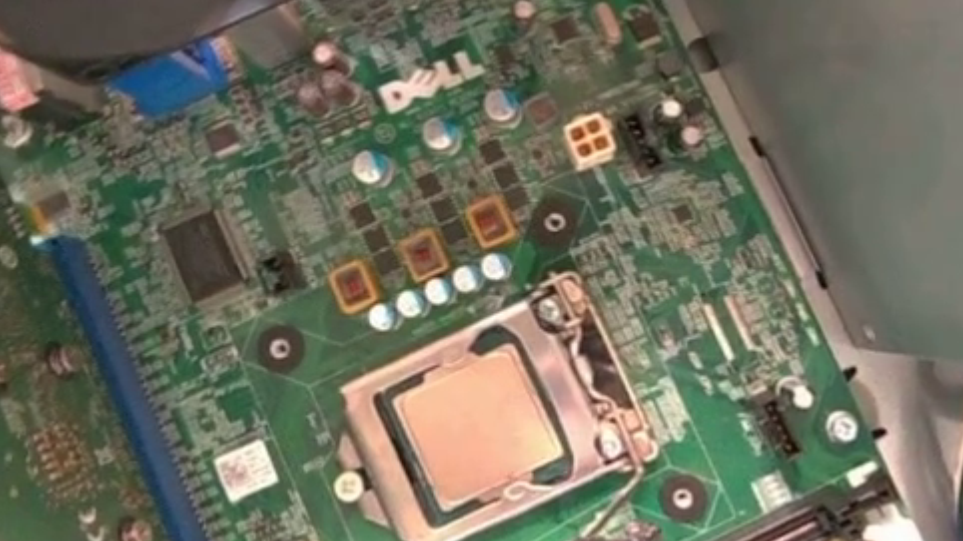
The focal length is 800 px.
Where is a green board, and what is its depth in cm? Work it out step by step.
Pixel: (676, 256)
Endpoints: (169, 438), (737, 159)
Apparent size = sqrt((737 - 169)^2 + (438 - 159)^2) = 633 px
Real size: about 15.9 cm
Distance from the camera = focal length * real size / apparent size = 800 * 15.9 / 633 = 20.1 cm
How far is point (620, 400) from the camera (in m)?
0.197
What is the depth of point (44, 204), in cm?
19.7
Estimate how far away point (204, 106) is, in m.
0.202
